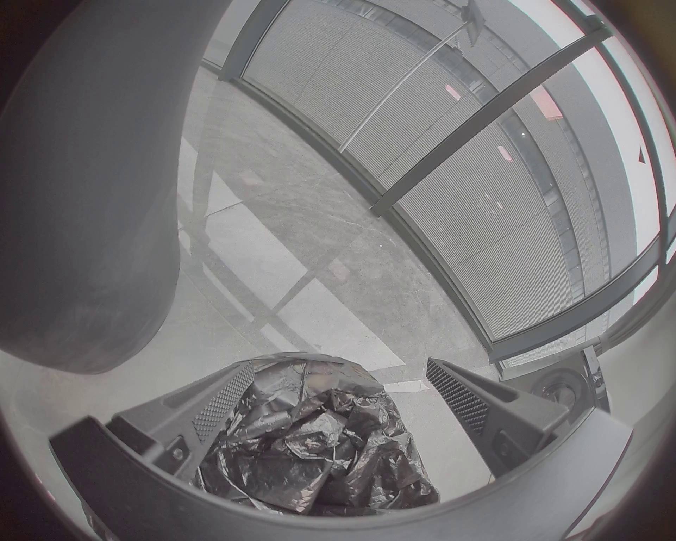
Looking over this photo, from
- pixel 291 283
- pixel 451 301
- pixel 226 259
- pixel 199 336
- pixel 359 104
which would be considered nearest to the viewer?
pixel 199 336

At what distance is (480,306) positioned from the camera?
43.24 inches

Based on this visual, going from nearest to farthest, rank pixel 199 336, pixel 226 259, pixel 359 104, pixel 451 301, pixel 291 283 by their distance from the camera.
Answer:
1. pixel 199 336
2. pixel 226 259
3. pixel 291 283
4. pixel 359 104
5. pixel 451 301

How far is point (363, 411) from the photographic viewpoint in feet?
0.391

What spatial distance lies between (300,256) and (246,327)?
0.238m

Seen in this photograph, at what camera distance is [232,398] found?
65 millimetres

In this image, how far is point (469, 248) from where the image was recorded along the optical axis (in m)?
0.939

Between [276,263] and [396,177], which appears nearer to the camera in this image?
[276,263]

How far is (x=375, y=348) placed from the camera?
498mm

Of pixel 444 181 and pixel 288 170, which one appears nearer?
pixel 288 170

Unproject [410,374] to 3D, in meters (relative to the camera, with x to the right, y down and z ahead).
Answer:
(0.239, 0.343, 0.529)

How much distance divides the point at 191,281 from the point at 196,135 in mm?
572

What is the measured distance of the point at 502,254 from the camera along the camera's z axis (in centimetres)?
85.5

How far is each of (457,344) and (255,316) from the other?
100.0 centimetres

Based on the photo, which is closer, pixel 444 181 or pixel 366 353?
pixel 366 353

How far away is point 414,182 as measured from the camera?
78.9cm

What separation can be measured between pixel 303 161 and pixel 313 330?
759 mm

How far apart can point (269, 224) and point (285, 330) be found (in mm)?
290

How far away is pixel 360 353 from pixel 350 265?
0.282 metres

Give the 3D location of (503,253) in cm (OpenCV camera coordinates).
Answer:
(98.3, -10.2, 84.9)

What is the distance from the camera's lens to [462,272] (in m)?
1.034

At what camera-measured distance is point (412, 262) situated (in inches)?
37.03

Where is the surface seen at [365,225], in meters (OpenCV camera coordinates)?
(0.124, -0.208, 0.815)
